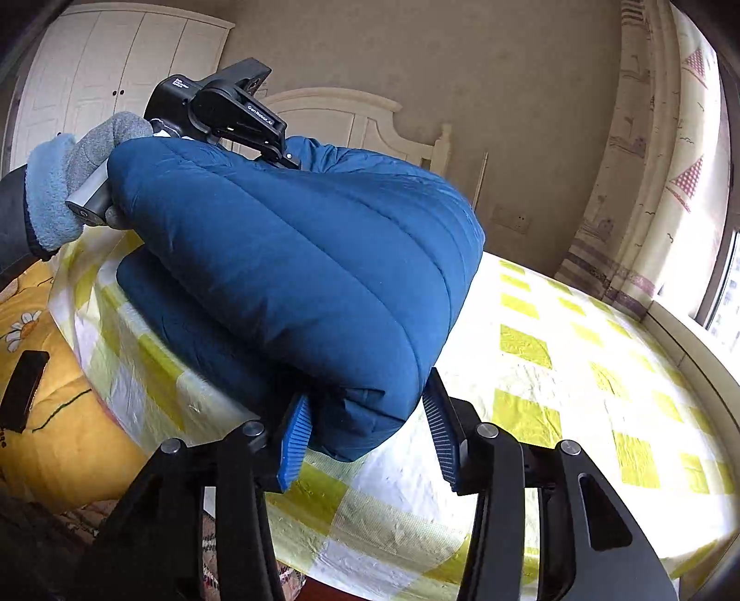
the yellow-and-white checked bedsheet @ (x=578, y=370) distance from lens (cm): 22.1
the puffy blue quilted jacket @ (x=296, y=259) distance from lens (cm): 9.7
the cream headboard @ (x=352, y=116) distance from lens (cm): 125.1
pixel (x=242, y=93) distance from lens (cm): 17.4
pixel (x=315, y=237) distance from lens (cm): 10.4
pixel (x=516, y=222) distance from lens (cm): 117.3
